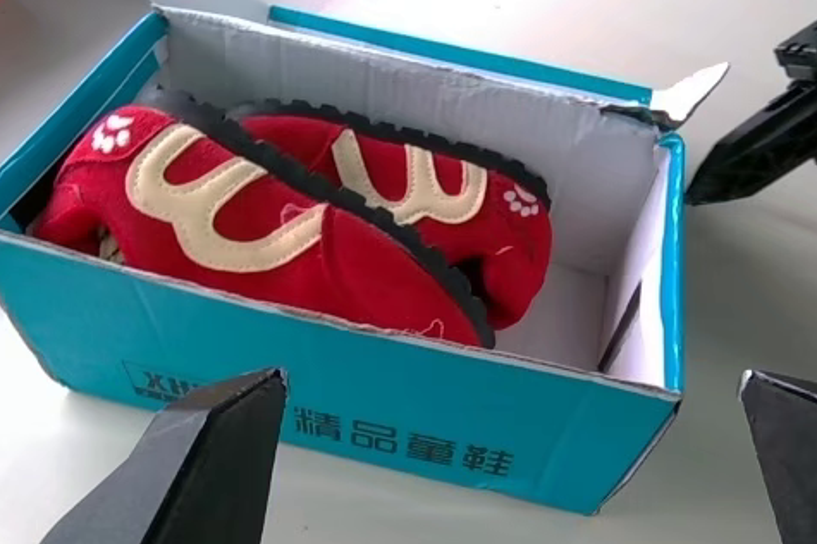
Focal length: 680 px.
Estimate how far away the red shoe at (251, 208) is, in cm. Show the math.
Real span ≈ 12.4 cm
Edge pixels: (69, 153), (457, 272)
Apparent span = √((457 - 69)² + (272 - 153)²) = 406 px
Depth = focal length · real span / apparent span = 680 · 12.4 / 406 = 20.8 cm
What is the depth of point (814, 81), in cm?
27.6
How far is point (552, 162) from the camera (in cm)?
26.8
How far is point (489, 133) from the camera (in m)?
0.26
